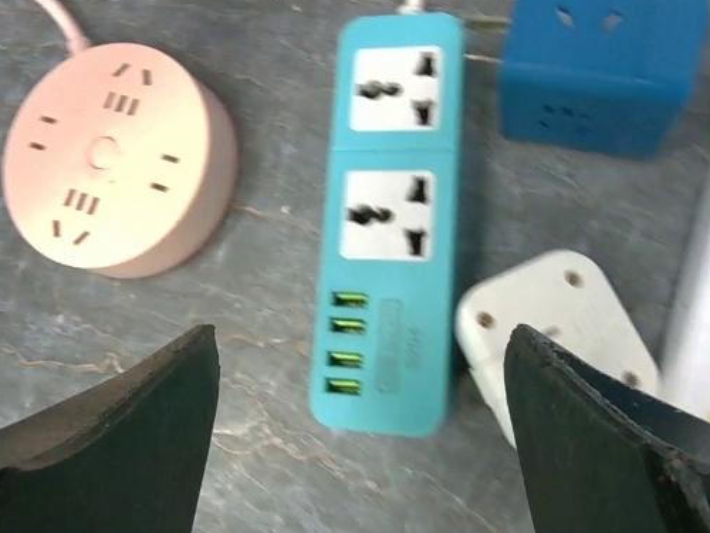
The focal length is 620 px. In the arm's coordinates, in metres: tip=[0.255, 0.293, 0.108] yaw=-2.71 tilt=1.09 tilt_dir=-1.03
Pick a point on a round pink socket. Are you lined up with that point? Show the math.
Round pink socket: at (119, 159)
Where the gripper would land, going straight down: (405, 352)
Error right in the picture ≈ -0.120 m
Error up in the picture ≈ 0.081 m
Picture right, in the arm's axes = (cos(yaw), sin(yaw)) = (cos(-2.71), sin(-2.71)) = (-0.908, -0.418)
Picture up, in the arm's axes = (-sin(yaw), cos(yaw)) = (0.418, -0.908)
Move = error right × picture right + error up × picture up = -0.120 × (-0.908, -0.418) + 0.081 × (0.418, -0.908) = (0.143, -0.023) m
New position = tip + move = (0.255, 0.293) + (0.143, -0.023) = (0.398, 0.270) m
Length of the move = √(0.143² + (-0.023)²) = 0.145 m
Lined up (within 0.02 m)? 0.145 ≥ 0.02, so no
